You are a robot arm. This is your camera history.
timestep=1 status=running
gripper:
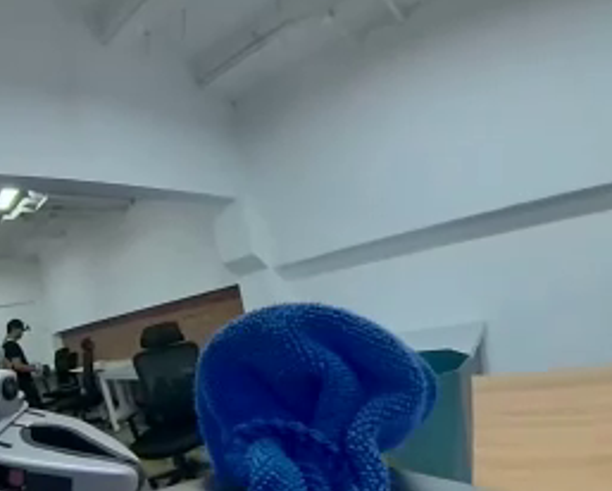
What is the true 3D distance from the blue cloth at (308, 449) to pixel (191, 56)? roughly 349 centimeters
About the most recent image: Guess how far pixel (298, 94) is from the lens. It's roughly 307 centimeters from the lens.
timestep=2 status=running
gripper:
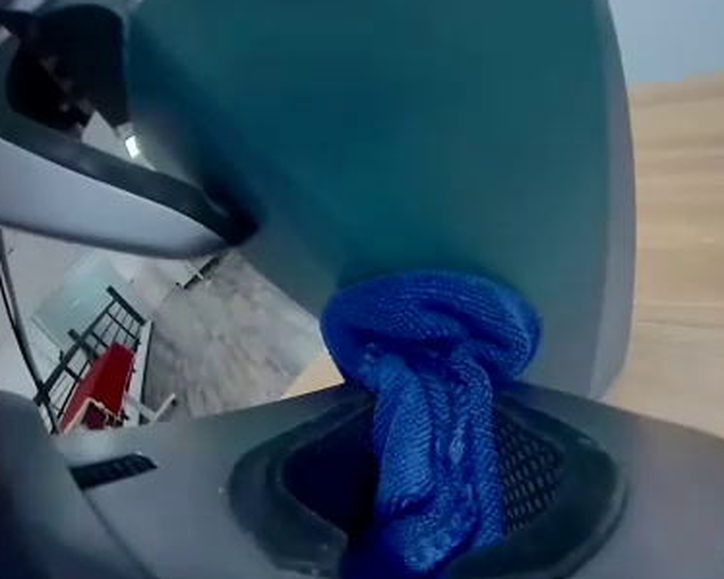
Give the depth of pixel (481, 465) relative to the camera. About 7 centimeters.
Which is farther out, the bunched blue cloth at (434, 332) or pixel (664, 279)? Pixel (664, 279) is further away.
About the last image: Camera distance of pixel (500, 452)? Estimated at 7 centimeters.
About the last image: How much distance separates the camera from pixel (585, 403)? Around 7 centimeters.
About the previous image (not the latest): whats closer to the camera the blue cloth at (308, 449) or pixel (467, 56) The blue cloth at (308, 449) is closer.
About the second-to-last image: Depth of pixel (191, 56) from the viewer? Somewhere near 296 centimeters.
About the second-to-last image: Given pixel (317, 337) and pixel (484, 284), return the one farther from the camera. Pixel (484, 284) sits farther back.
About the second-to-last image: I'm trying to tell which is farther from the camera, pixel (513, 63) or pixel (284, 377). That's pixel (513, 63).
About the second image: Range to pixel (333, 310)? Around 10 centimeters.
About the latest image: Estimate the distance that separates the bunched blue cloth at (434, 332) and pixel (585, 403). Around 5 centimeters.
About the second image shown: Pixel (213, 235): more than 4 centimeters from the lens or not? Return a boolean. true
